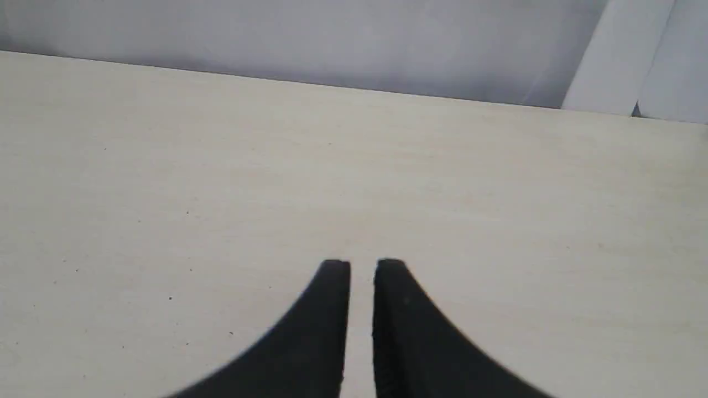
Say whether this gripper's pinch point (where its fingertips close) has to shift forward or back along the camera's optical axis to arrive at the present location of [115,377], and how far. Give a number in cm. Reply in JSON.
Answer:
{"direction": "forward", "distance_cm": 16.3}

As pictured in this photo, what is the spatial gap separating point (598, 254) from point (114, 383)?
1.249ft

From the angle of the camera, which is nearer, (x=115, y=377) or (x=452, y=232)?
(x=115, y=377)

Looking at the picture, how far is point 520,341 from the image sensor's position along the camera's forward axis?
339 mm

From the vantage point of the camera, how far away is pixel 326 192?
0.47m

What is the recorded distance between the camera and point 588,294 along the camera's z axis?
15.21 inches

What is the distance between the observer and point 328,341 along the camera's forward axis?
78 mm

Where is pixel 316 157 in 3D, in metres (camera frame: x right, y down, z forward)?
(-0.040, -0.031, 0.520)

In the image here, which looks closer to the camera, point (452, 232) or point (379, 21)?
point (452, 232)

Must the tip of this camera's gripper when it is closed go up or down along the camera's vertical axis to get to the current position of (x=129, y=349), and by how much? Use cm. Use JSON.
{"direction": "down", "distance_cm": 7.2}

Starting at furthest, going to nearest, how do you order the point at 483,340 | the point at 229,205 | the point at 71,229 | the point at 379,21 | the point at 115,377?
the point at 379,21 > the point at 229,205 > the point at 71,229 > the point at 483,340 > the point at 115,377

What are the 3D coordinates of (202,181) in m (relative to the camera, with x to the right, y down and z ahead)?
(-0.141, -0.005, 0.460)

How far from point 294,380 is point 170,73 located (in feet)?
2.20

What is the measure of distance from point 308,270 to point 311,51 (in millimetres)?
405

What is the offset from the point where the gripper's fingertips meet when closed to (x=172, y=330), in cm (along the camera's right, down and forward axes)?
(-11.8, 6.5, 19.5)

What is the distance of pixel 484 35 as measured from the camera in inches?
26.54

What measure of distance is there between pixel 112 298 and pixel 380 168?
0.28 meters

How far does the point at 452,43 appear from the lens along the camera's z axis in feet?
2.24

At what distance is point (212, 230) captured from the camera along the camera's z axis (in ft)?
1.32

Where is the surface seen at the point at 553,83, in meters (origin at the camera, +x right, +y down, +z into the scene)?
(0.284, -0.147, 0.709)

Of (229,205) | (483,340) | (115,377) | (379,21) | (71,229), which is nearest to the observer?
(115,377)

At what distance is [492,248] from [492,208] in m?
0.06

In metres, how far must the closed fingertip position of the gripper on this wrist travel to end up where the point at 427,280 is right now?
0.27

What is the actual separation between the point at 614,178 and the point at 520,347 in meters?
0.30

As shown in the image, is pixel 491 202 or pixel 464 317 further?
pixel 491 202

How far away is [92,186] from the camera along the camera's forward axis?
435mm

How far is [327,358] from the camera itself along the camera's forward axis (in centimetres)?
7.4
